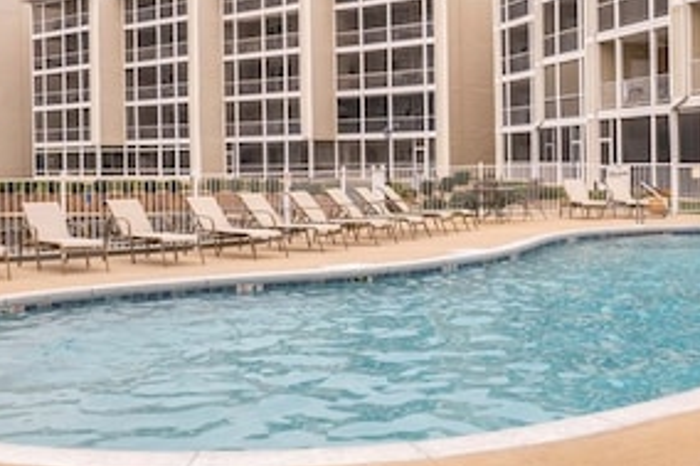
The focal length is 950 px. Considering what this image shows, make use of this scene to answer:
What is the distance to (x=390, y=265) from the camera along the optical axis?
13139 mm

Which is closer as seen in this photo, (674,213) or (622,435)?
(622,435)

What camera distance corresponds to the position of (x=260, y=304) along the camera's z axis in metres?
11.5

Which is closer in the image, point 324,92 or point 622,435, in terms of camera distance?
point 622,435

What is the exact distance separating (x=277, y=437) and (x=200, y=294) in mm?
5706

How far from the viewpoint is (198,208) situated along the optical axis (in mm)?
15325

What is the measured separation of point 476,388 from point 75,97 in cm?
4987

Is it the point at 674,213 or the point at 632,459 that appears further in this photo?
the point at 674,213

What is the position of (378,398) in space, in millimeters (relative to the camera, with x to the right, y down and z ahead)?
(231, 1287, 7522)

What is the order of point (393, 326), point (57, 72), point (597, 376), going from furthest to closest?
point (57, 72) → point (393, 326) → point (597, 376)

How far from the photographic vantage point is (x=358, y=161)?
47.0 m

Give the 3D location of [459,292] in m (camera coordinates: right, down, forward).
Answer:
(1.43, 0.76, 12.31)

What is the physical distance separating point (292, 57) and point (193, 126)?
6.51 meters

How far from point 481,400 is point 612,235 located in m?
11.5

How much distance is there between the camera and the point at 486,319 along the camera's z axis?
413 inches

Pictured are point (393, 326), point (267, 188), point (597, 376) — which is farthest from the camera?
point (267, 188)

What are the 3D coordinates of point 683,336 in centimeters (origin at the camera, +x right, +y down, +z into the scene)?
(336, 104, 941)

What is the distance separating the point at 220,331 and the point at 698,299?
578 centimetres

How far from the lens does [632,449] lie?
473 centimetres

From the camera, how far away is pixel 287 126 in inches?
1883

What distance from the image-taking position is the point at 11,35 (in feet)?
192

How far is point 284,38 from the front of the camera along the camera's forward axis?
157ft

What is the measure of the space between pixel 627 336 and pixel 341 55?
39730mm
